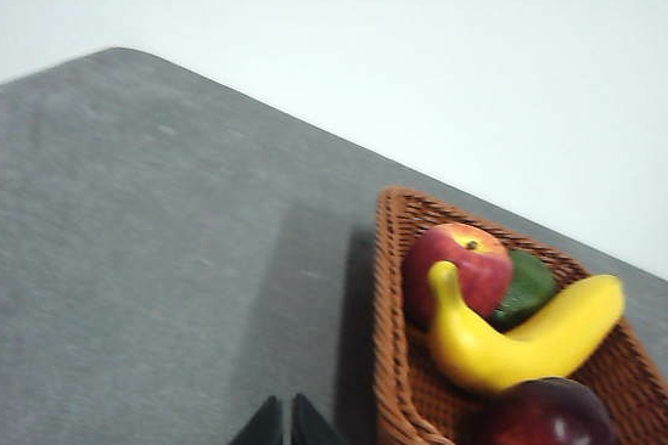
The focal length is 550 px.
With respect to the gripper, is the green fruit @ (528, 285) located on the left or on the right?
Right.
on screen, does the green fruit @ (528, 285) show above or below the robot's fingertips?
Above.
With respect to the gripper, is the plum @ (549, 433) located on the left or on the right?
Right.
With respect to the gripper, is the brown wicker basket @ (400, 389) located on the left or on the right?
Right.
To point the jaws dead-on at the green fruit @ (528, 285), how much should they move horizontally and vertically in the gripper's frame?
6.6 in right, 2.7 in down.
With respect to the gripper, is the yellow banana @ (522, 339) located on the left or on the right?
Right.
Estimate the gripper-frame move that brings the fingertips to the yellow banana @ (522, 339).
5.6 in right, 3.2 in down, 7.8 in forward.
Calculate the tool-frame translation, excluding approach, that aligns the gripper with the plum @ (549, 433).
4.7 in right, 3.3 in down.
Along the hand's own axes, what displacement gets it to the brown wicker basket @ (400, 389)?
1.9 in right, 2.2 in down, 4.0 in forward.
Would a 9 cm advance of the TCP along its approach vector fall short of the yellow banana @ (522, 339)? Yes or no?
Yes.
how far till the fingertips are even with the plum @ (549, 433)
~4.3 in.
